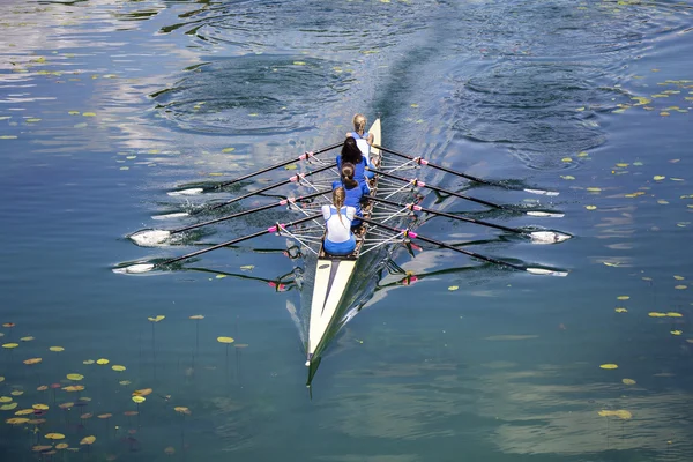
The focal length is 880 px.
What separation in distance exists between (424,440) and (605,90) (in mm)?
16797

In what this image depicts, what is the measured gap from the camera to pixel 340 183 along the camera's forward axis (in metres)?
16.5

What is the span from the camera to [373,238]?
625 inches

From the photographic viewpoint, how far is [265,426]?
35.6 ft

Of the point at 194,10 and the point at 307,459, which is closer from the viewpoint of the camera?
the point at 307,459

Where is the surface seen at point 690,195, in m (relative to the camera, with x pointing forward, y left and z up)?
(17.67, -6.90, 0.71)

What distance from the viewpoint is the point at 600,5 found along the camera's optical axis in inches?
1328

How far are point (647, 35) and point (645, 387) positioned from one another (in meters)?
21.1

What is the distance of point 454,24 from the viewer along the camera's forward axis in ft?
103

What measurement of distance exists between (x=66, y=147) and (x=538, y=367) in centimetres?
1408

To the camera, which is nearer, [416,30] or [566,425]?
[566,425]

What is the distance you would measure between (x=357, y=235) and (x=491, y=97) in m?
10.3

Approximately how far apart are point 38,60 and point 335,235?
1971 centimetres

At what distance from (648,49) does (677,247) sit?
14.8m

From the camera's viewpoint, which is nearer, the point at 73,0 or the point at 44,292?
the point at 44,292

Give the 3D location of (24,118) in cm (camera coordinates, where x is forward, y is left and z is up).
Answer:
(2386, 872, 305)

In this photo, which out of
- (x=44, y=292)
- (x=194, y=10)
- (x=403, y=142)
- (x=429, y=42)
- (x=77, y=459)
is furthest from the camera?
(x=194, y=10)

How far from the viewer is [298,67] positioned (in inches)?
1074

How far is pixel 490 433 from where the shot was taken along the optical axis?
421 inches

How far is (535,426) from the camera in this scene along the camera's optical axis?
35.5 feet

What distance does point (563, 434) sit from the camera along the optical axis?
35.0ft

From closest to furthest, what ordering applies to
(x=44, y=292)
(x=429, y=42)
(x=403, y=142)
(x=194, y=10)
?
(x=44, y=292)
(x=403, y=142)
(x=429, y=42)
(x=194, y=10)

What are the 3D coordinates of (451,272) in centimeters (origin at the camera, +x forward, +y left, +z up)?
(1517, -180, -71)
